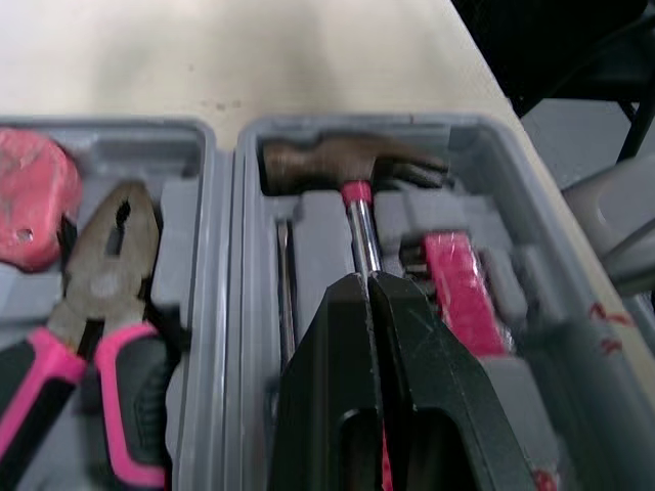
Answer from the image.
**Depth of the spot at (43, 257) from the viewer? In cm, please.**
13.0

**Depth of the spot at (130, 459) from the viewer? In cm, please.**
9.6

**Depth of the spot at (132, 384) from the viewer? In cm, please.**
10.5

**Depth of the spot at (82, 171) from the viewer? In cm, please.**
15.8

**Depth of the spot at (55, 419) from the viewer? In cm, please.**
11.0

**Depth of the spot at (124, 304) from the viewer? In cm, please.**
11.8

